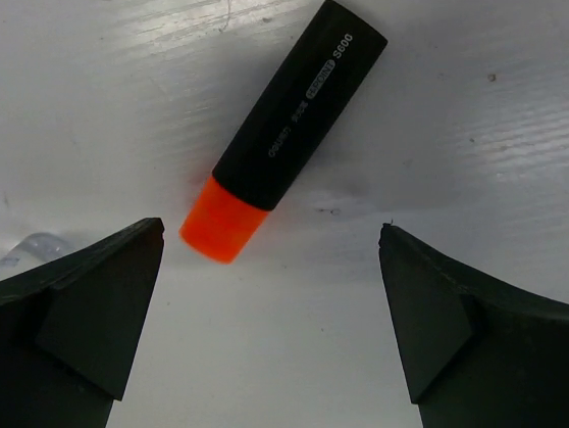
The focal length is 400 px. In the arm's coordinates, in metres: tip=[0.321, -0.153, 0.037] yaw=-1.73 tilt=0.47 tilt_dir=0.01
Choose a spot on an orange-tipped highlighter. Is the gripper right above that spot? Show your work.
Orange-tipped highlighter: at (321, 73)
Where the gripper would land: (273, 209)
Error right in the picture ≈ 0.017 m
Error up in the picture ≈ 0.057 m
Picture right, in the arm's axes = (cos(yaw), sin(yaw)) = (cos(-1.73), sin(-1.73)) = (-0.159, -0.987)
Picture up, in the arm's axes = (-sin(yaw), cos(yaw)) = (0.987, -0.159)
Move = error right × picture right + error up × picture up = 0.017 × (-0.159, -0.987) + 0.057 × (0.987, -0.159) = (0.054, -0.026) m
Goal = tip + move = (0.321, -0.153) + (0.054, -0.026) = (0.375, -0.179) m
Length of the move = √(0.054² + (-0.026)²) = 0.060 m
Lined up (within 0.02 m)? 0.060 ≥ 0.02, so no
